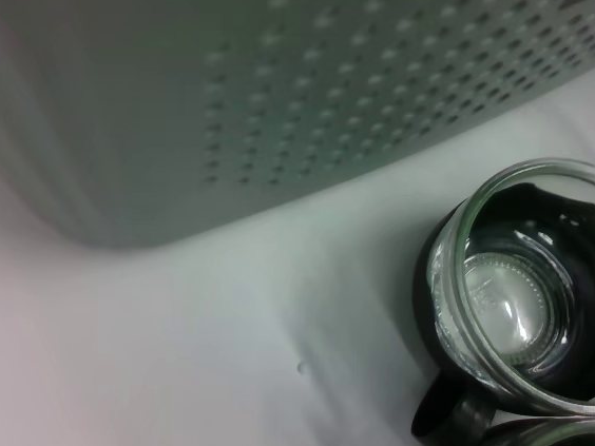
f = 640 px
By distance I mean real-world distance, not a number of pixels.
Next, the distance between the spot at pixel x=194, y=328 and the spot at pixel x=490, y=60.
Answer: Just about 12.0 cm.
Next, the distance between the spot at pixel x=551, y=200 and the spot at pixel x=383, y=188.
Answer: Just about 5.7 cm.
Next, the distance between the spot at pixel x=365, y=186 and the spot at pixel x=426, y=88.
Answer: Just about 6.9 cm.
